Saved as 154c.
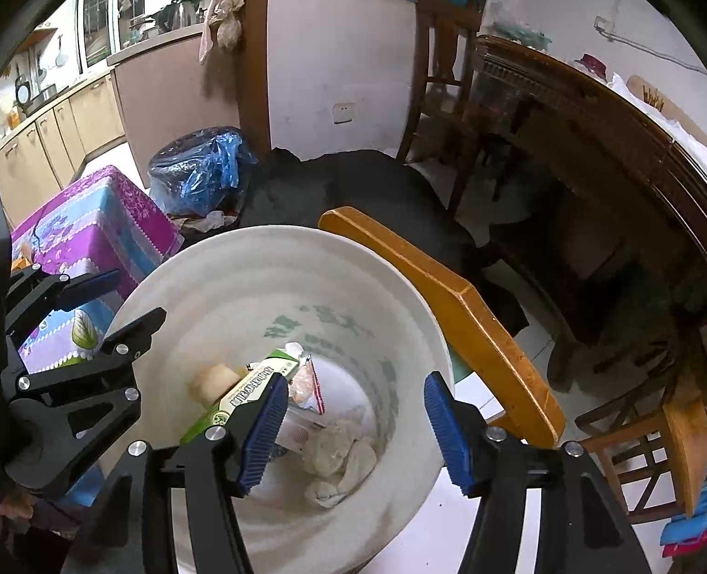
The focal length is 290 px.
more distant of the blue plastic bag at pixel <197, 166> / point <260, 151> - point <260, 151>
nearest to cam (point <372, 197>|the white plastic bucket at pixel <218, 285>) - the white plastic bucket at pixel <218, 285>
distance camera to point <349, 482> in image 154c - 25.3 cm
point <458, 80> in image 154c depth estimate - 106.4 cm
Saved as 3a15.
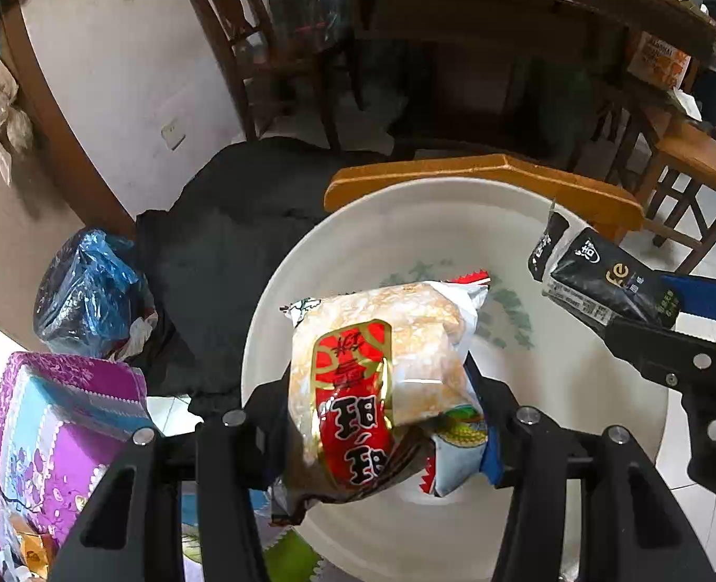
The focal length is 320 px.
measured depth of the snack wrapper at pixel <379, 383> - 7.7 cm
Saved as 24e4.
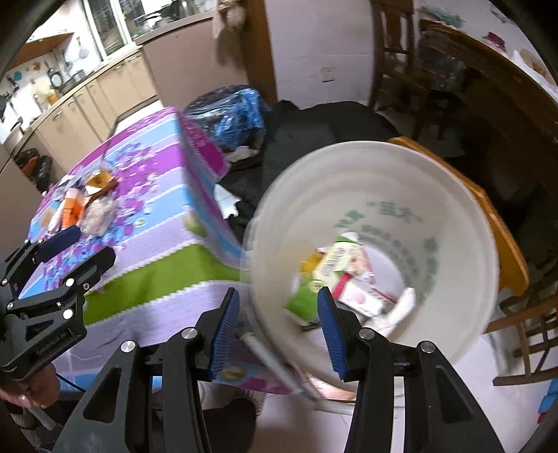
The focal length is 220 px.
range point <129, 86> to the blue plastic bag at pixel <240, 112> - 216.9 cm
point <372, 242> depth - 37.0 cm
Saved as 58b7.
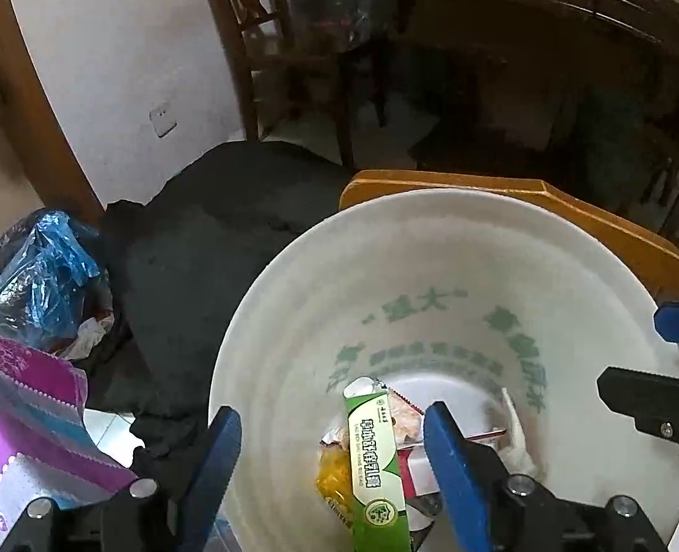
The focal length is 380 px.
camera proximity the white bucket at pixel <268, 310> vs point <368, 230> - the white bucket at pixel <268, 310>
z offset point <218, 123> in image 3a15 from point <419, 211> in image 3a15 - 86.7 cm
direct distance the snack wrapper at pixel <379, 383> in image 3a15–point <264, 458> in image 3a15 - 3.5 cm
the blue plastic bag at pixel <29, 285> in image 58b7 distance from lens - 61.2 cm
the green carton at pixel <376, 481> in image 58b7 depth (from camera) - 23.6 cm
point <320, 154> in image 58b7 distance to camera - 133.0 cm
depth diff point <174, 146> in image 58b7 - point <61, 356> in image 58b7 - 38.5 cm
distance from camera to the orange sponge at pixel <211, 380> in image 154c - 27.3 cm
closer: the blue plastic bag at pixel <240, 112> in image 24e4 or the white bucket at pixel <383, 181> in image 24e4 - the white bucket
